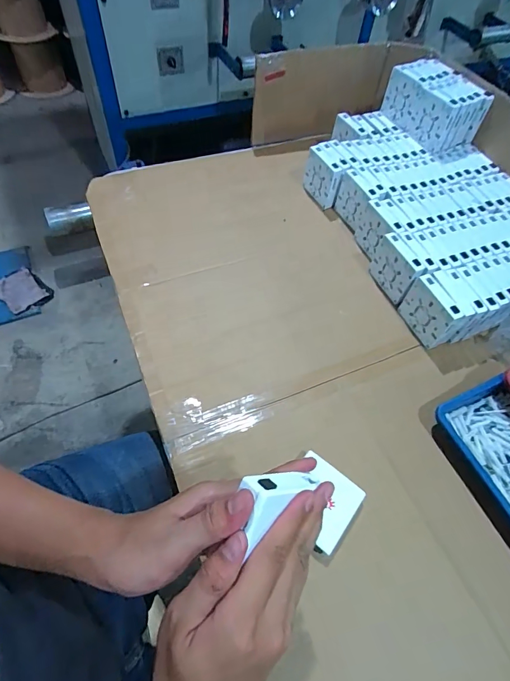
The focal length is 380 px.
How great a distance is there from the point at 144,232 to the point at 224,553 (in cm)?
60.1

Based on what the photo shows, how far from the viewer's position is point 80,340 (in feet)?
4.584

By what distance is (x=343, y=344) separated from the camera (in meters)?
0.609

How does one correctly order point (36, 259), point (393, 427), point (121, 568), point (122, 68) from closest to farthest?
point (121, 568), point (393, 427), point (122, 68), point (36, 259)

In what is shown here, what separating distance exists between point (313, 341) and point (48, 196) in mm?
1747

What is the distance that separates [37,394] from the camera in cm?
129.9

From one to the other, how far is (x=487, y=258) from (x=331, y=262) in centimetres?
24.8

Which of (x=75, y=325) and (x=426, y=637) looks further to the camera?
(x=75, y=325)

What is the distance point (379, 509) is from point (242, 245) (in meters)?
0.480

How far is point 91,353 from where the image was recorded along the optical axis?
4.511ft

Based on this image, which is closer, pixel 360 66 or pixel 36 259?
pixel 360 66

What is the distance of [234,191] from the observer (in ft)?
2.558

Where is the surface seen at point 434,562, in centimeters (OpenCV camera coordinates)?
(22.2, 27.3, 47.3)

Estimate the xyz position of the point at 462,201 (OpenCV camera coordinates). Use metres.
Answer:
(0.363, -0.244, 0.673)

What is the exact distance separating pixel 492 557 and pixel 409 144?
2.320ft

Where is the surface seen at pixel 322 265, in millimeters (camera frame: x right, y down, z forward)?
(123, -137, 699)

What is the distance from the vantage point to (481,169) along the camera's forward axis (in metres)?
0.720

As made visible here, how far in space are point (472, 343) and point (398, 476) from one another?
26.0cm

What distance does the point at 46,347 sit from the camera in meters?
1.379

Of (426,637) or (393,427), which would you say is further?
(393,427)

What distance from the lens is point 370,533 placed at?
0.493 meters

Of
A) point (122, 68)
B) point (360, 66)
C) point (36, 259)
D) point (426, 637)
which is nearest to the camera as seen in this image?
point (426, 637)

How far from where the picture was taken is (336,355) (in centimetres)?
59.5
